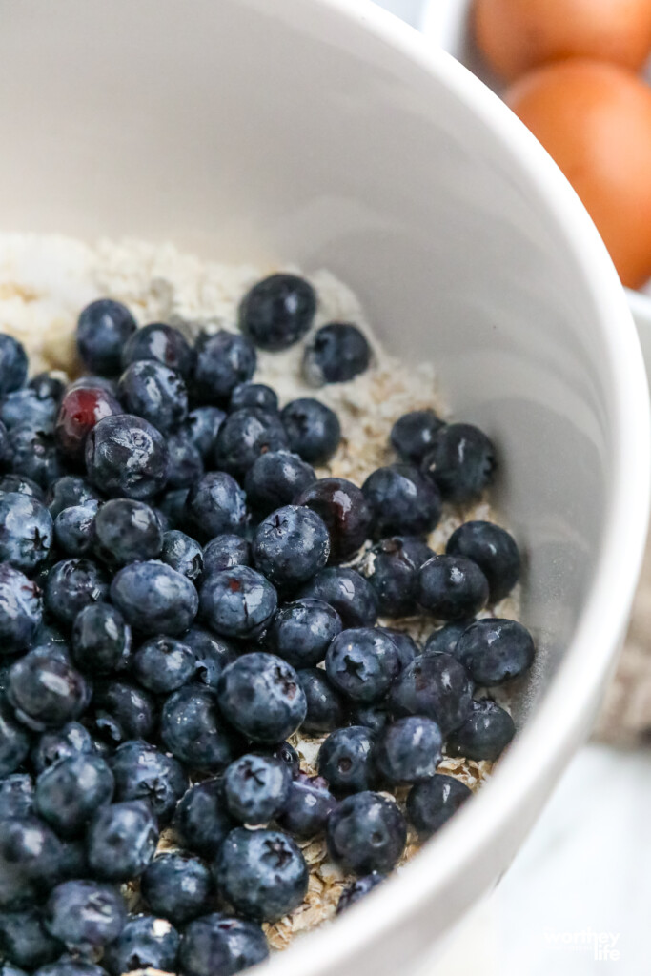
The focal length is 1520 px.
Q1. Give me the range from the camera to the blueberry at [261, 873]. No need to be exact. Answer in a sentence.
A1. From the look of it, the blueberry at [261, 873] is 9in from the camera.

